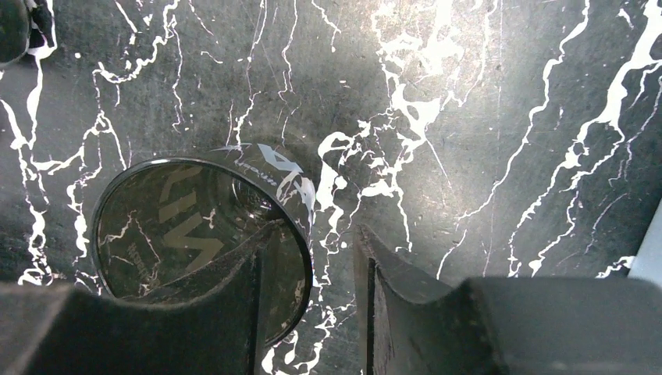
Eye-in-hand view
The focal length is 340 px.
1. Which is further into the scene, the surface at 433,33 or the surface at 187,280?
The surface at 433,33.
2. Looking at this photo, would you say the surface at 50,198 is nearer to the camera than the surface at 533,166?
Nope.
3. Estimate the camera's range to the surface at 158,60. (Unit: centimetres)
Roughly 19.7 centimetres.
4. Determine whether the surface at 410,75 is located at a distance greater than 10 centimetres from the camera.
Yep.
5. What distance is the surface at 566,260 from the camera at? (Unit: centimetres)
Roughly 21.2 centimetres.
